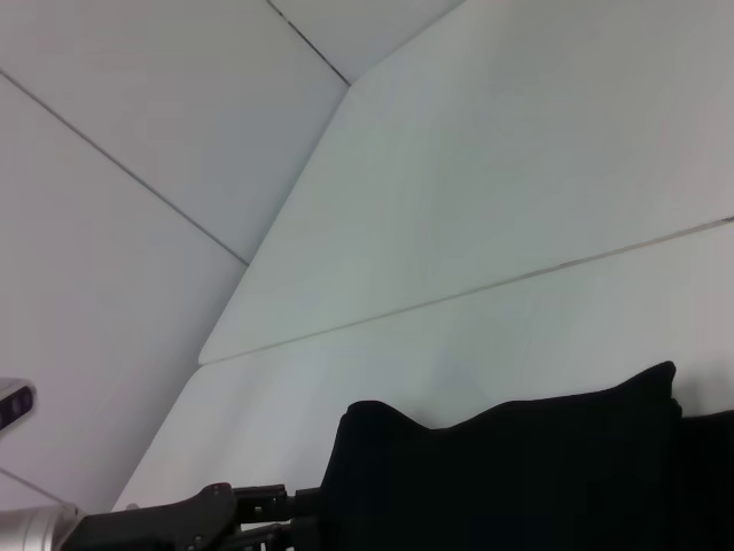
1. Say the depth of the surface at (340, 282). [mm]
approx. 729 mm
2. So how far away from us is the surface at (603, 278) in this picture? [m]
approx. 0.441 m
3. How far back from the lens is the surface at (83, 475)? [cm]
approx. 83.9 cm
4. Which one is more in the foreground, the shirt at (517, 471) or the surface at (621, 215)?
the shirt at (517, 471)
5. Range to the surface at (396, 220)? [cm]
approx. 72.3 cm
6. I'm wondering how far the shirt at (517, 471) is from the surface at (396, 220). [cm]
approx. 39.7 cm
